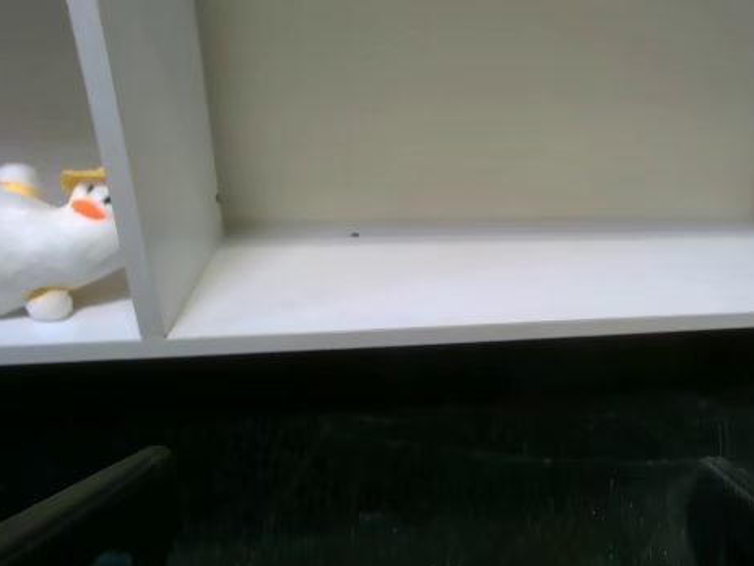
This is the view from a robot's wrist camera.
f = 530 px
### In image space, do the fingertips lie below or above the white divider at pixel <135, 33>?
below

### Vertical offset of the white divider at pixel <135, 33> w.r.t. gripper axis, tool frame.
up: 0.065 meters

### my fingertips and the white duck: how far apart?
about 0.297 meters

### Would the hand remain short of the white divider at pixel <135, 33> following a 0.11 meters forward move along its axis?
yes

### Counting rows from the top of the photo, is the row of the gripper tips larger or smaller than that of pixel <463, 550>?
smaller

